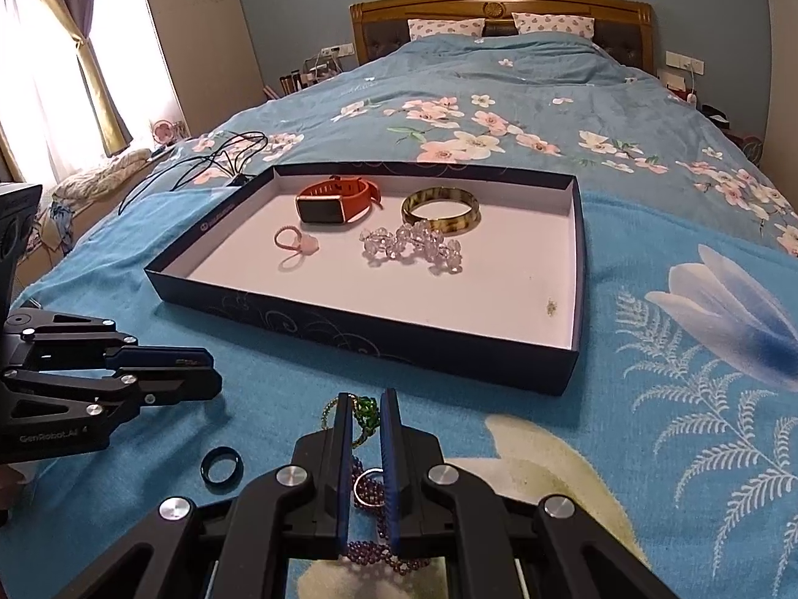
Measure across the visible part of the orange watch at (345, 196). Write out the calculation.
Actual span ≈ 7.0 cm
Opposite edges: (299, 216), (374, 184)
Apparent span = √((374 − 299)² + (216 − 184)²) = 82 px
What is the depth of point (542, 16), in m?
1.282
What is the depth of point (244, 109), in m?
2.459
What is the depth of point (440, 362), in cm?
17.5
